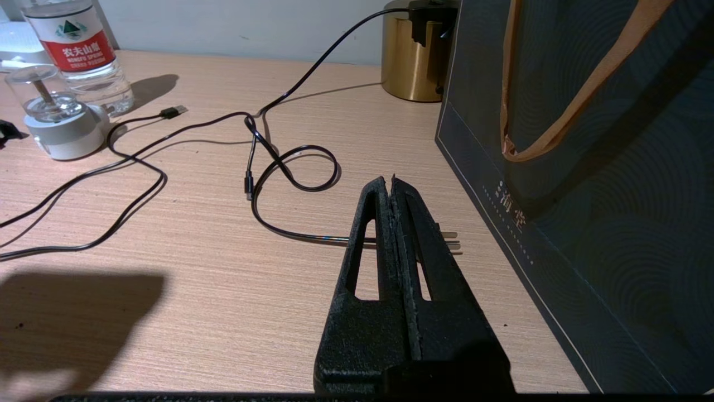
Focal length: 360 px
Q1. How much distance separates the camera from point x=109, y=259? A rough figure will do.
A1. 304 millimetres.

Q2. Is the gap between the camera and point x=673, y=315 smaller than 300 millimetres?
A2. Yep.

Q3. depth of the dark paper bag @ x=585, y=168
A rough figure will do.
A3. 207 millimetres.

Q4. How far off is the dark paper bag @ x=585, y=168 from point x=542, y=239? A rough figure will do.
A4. 70 millimetres.

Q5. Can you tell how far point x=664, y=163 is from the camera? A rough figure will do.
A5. 160 millimetres.

